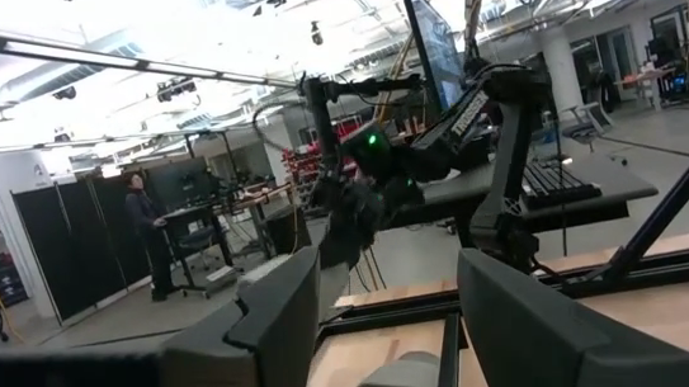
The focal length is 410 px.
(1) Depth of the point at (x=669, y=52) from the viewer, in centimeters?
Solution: Approximately 483.3 cm.
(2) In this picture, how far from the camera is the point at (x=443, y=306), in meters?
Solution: Approximately 0.751 m.
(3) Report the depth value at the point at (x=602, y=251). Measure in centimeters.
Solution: Approximately 79.0 cm.
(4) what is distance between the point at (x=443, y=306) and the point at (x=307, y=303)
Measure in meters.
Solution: Approximately 0.715 m.
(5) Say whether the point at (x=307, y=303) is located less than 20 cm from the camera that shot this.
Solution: Yes.
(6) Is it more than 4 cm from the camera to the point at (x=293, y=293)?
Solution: Yes.
